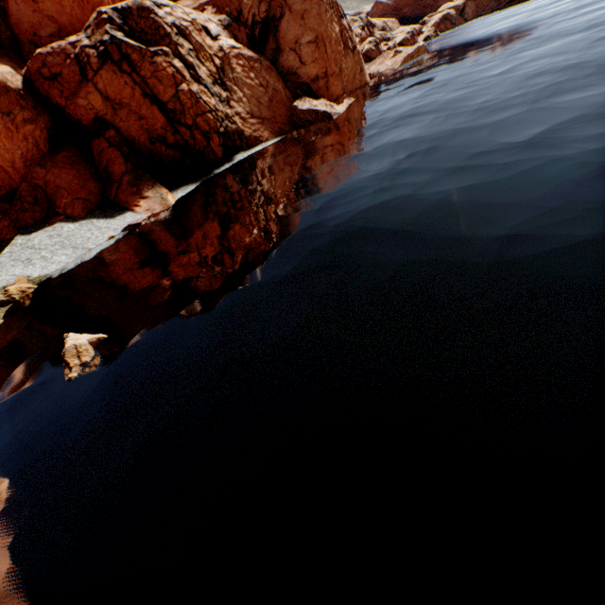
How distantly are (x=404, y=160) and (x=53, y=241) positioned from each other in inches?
1162

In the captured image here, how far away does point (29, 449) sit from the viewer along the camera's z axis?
10.1 metres

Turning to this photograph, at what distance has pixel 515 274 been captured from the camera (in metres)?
9.60

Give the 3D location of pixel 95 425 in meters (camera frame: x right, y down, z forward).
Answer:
(-6.83, 4.08, 10.01)

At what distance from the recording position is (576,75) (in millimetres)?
22344

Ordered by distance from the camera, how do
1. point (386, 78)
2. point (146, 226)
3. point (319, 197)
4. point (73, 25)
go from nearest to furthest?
point (319, 197) → point (146, 226) → point (73, 25) → point (386, 78)

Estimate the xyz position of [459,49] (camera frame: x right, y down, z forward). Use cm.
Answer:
(2519, -4046, 4841)

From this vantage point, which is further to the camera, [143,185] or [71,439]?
[143,185]

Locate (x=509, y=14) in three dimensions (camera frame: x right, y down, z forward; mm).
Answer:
(44255, -61673, 64812)

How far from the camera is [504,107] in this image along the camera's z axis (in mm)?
21734

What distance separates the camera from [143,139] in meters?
31.6

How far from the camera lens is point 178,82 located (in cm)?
3086

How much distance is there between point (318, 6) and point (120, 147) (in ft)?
107

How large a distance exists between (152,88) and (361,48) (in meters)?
61.1

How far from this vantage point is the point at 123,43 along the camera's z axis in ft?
92.7

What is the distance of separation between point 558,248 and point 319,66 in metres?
44.7

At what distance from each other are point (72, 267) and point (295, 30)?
133 feet

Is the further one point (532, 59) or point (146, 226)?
point (532, 59)

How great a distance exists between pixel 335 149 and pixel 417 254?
1850 centimetres

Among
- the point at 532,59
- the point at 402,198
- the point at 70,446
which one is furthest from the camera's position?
the point at 532,59

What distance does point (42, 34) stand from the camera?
32.3m

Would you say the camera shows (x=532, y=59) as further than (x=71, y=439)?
Yes

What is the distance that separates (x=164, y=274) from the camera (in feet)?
57.1
